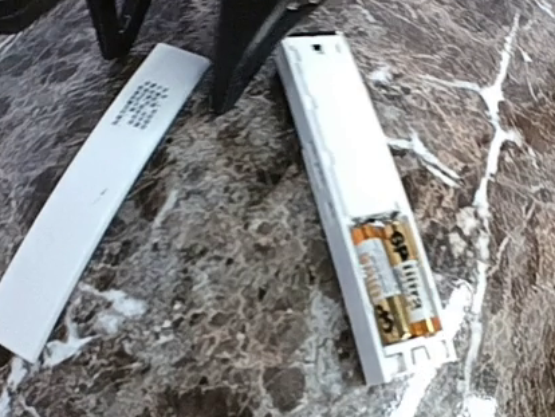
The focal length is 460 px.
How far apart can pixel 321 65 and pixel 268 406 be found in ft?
0.454

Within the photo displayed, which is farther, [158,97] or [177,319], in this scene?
[158,97]

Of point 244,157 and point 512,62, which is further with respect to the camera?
point 512,62

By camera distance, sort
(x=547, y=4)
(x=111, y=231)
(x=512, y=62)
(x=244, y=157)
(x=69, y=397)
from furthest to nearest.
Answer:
(x=547, y=4), (x=512, y=62), (x=244, y=157), (x=111, y=231), (x=69, y=397)

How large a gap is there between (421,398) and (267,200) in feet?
0.328

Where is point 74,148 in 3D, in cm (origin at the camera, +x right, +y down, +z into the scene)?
(-8.7, -2.7, 18.5)

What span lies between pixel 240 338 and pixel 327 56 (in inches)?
4.82

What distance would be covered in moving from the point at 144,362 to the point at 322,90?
126 mm

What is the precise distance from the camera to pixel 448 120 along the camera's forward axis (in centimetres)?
21.9

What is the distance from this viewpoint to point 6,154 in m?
0.179

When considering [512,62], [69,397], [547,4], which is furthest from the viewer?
[547,4]

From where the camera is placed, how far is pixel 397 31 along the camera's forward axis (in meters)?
0.242

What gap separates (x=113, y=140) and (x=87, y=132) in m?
0.017

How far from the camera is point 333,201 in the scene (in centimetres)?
16.7

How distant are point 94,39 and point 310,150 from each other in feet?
0.416

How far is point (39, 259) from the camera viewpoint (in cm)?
15.9

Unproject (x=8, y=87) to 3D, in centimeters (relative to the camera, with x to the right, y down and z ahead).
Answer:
(-13.0, -6.1, 19.3)

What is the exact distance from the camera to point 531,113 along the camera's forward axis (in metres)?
0.234

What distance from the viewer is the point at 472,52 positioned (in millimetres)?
246

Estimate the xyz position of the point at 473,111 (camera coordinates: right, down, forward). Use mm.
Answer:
(103, -52, 225)

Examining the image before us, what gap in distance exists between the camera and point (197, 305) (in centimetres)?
16.5

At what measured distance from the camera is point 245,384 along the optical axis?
0.155m

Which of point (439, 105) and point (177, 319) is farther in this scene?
point (439, 105)
